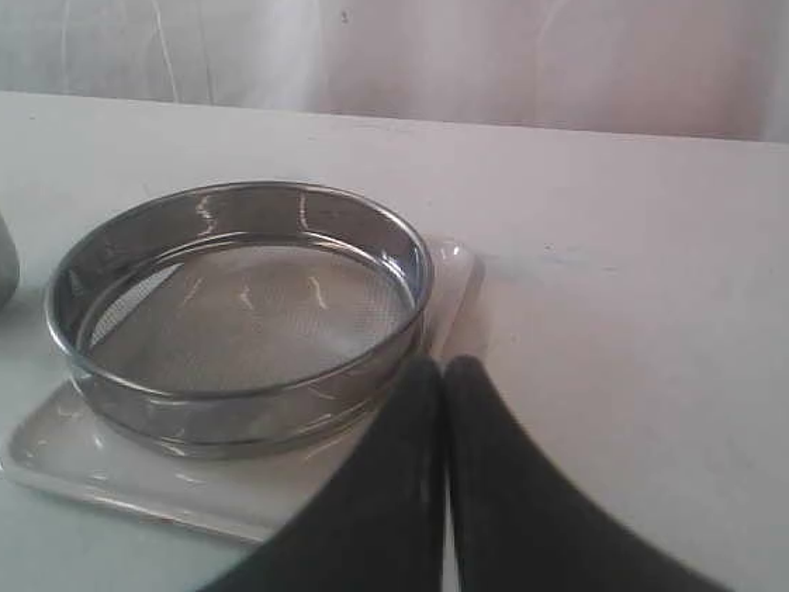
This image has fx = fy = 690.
Would the sieve at pixel column 229, row 318 survive a crop that discards the right half of the image?
A: yes
B: no
A
The white tray at pixel column 63, row 452 would vanish from the frame earliest under a pan in which direction, left or right?
A: right
B: left
A
